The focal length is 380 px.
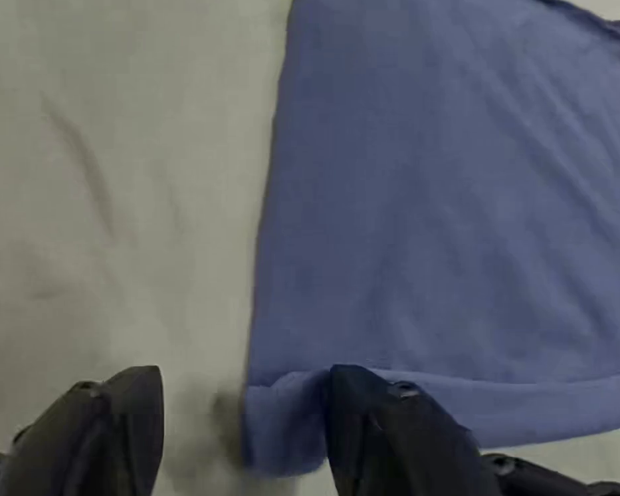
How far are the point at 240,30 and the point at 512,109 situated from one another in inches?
7.56

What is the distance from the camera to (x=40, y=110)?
138mm

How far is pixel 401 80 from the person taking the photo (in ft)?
0.705

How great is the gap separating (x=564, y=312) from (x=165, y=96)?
26.4 cm

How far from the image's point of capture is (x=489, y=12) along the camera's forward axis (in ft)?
0.880

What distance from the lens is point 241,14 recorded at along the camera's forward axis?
0.638 feet

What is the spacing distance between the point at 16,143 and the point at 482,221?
24.5 centimetres

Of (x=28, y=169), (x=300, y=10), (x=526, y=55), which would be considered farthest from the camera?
(x=526, y=55)

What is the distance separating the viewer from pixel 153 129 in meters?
0.156

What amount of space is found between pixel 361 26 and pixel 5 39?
221 mm

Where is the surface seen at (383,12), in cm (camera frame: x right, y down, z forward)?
(5.8, -16.1, 22.9)

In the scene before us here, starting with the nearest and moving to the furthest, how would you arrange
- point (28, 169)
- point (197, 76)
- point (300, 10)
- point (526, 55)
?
point (28, 169) < point (197, 76) < point (300, 10) < point (526, 55)

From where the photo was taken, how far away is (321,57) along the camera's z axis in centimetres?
20.2

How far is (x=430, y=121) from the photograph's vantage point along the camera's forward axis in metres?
0.212

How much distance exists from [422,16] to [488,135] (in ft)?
0.335

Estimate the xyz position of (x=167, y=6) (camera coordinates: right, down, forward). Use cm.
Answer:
(-7.9, -14.1, 17.9)

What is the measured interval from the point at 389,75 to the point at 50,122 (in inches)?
7.54

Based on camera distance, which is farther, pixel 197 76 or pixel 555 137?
pixel 555 137

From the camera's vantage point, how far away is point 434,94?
219 mm

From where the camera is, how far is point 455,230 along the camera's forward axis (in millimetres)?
197

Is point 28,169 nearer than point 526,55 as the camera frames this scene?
Yes

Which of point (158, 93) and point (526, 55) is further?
point (526, 55)

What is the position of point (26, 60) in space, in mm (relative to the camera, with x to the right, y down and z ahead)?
(-144, -95, 140)
